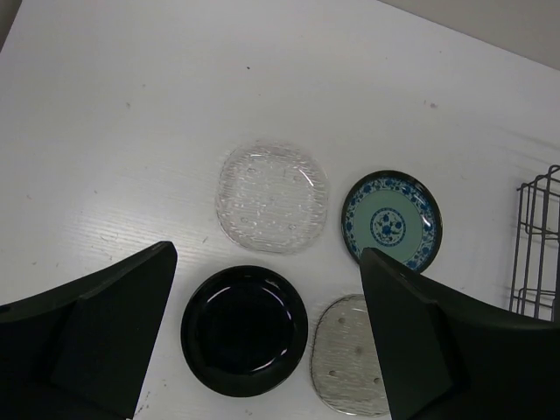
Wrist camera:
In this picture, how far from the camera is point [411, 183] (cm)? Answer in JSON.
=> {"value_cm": 48.1}
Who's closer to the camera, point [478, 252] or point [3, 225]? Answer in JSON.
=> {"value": "point [3, 225]"}
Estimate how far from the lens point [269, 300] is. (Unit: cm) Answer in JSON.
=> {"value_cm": 41.8}
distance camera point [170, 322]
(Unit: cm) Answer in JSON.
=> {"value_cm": 39.9}
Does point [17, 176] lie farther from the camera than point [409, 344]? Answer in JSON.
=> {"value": true}
